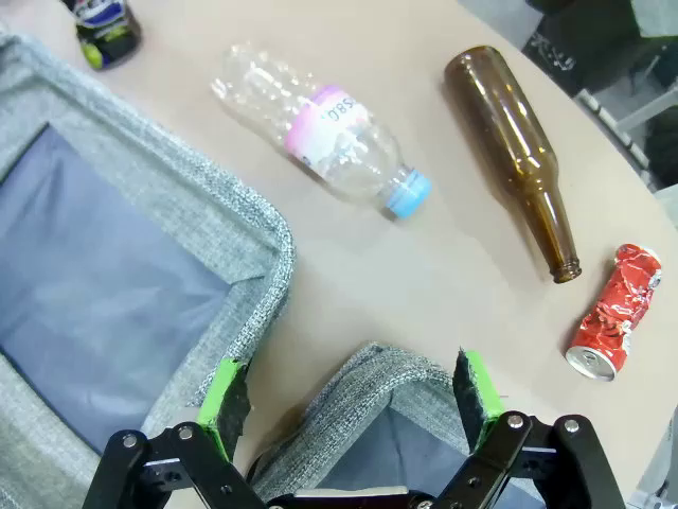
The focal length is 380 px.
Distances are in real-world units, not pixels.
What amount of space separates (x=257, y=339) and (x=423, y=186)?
0.480 feet

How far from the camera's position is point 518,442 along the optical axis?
0.277 feet

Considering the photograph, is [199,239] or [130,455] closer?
[130,455]

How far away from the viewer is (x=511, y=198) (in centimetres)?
29.6

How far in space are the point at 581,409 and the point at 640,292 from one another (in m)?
0.12

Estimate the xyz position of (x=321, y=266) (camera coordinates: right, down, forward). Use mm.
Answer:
(-13, 3, 265)

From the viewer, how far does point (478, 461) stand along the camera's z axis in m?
0.08

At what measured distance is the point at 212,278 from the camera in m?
0.24

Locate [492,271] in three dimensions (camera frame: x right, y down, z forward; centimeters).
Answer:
(11.9, 0.8, 28.4)

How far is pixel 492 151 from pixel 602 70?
31.22 inches

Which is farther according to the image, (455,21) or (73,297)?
(455,21)

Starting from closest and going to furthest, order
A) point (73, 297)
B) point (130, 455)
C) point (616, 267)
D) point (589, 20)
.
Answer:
point (130, 455), point (73, 297), point (616, 267), point (589, 20)

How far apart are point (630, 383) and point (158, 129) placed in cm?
44.6

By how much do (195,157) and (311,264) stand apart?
0.390ft

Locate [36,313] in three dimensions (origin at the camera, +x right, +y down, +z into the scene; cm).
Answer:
(-22.2, 3.7, 21.8)

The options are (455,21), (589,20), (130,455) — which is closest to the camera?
(130,455)

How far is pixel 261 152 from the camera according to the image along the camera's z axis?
0.880 feet

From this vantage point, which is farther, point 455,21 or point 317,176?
point 455,21

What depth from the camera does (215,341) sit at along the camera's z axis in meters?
0.23

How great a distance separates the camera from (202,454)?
8.4 cm

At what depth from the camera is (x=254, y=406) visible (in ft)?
0.80

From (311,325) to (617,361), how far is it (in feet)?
0.79

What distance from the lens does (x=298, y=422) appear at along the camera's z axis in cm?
24.6
